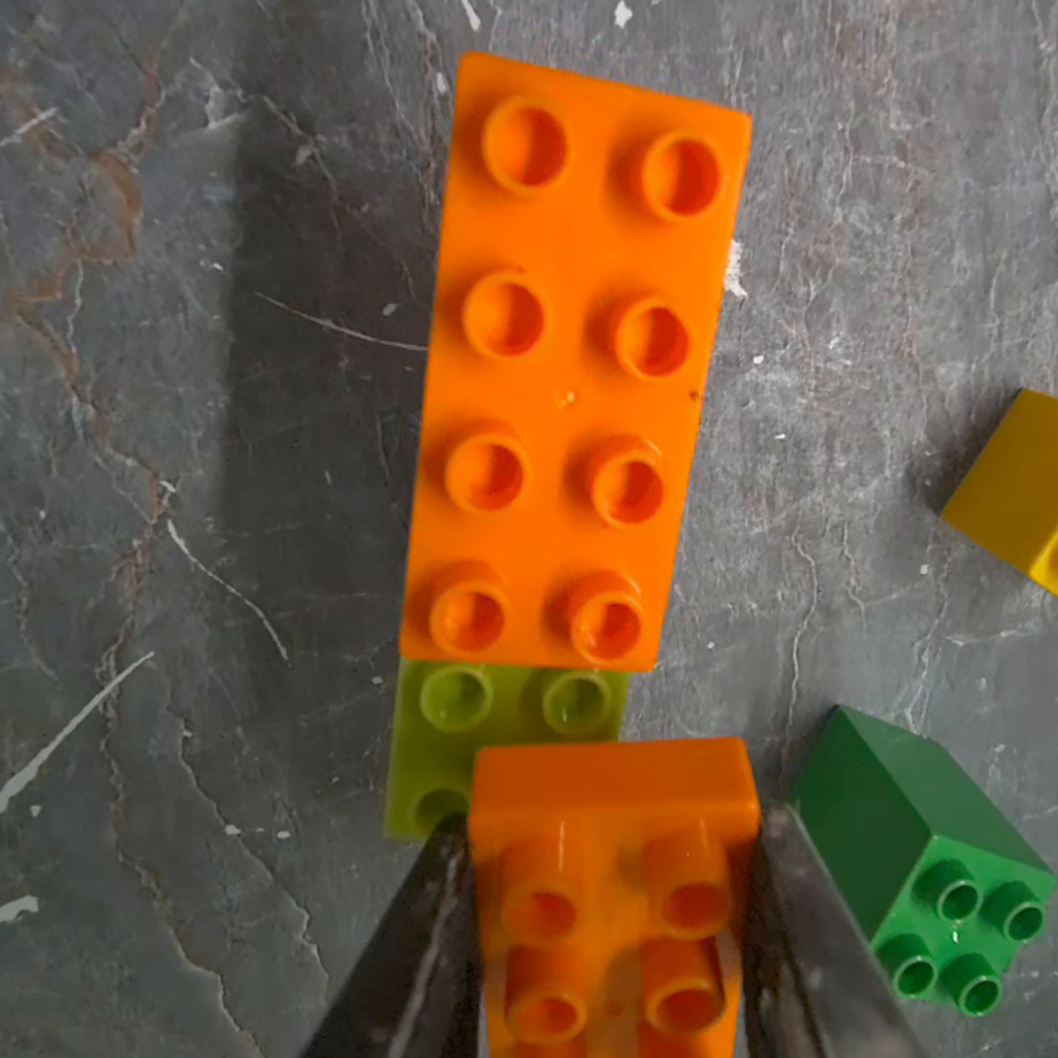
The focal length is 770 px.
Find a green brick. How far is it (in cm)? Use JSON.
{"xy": [941, 876], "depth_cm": 13.8}
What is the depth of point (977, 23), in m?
0.144
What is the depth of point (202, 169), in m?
0.126
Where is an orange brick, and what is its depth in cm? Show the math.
Location: (597, 173)
Opposite edges: (542, 665), (606, 81)
Apparent span = sqrt((606 - 542)^2 + (665 - 81)^2) = 587 px
True span ≈ 5.8 cm
Distance from the camera = focal length * true span / apparent span = 770 * 5.8 / 587 = 7.6 cm
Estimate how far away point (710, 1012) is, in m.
0.085
